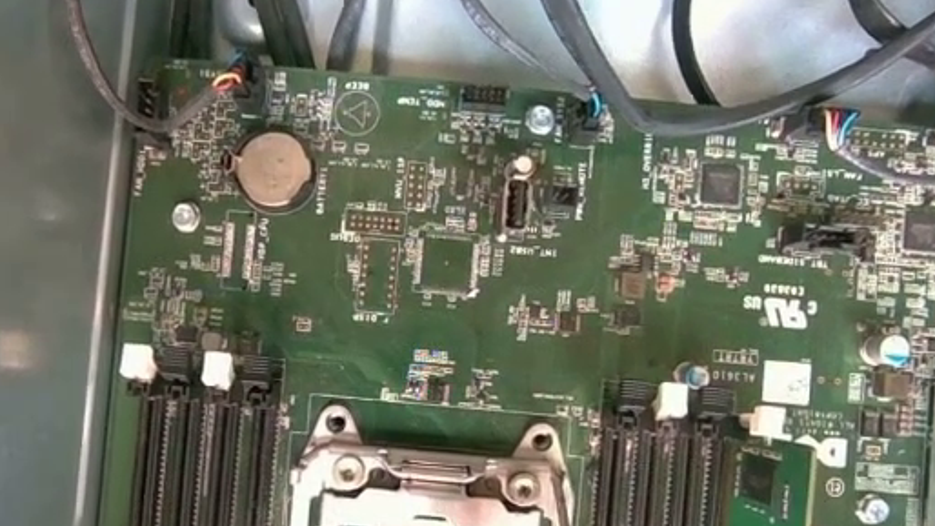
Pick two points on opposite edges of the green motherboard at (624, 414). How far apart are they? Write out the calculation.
Physical size ≈ 22.6 cm
Opposite edges: (112, 411), (934, 417)
Size in pixels = √((934 - 112)² + (417 - 411)²) = 822 px
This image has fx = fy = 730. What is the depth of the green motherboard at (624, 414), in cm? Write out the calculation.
Distance from the camera = focal length × physical size / size in pixels = 730 × 22.6 / 822 = 20.1 cm
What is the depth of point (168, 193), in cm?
19.8
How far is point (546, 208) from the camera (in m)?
0.195
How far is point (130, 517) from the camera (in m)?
0.193
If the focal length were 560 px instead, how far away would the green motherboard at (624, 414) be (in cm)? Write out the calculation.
Distance from the camera = focal length × physical size / size in pixels = 560 × 22.6 / 822 = 15.4 cm
